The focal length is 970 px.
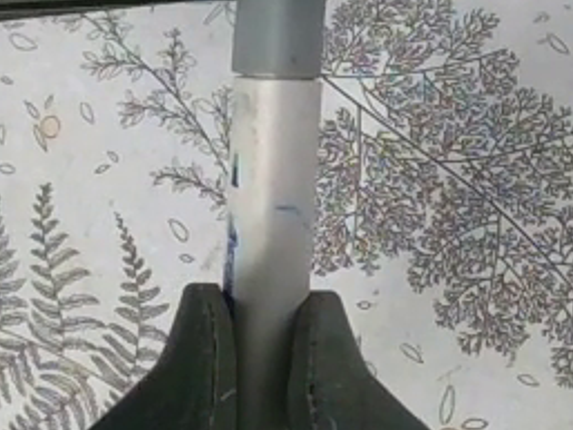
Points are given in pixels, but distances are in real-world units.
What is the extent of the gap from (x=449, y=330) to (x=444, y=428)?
2.7 cm

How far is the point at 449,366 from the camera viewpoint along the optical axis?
27.4 centimetres

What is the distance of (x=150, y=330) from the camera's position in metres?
0.30

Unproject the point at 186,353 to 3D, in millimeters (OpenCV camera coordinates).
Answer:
(-12, 16, 114)

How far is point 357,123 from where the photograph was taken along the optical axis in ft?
0.94

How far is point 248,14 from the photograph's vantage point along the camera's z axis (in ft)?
0.42

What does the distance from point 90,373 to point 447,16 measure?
156 mm

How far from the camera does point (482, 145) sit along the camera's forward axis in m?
0.28

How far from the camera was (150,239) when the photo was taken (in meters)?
0.30

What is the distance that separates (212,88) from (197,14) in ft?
0.08

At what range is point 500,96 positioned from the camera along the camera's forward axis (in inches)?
10.84

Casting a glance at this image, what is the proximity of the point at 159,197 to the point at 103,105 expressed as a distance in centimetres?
3.7

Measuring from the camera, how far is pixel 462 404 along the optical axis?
0.894 ft

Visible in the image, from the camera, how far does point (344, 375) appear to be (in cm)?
10.6

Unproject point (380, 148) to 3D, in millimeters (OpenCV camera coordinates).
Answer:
(27, -20, 285)

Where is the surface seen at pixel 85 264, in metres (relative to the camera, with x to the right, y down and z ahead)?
(-0.065, 0.016, 0.311)
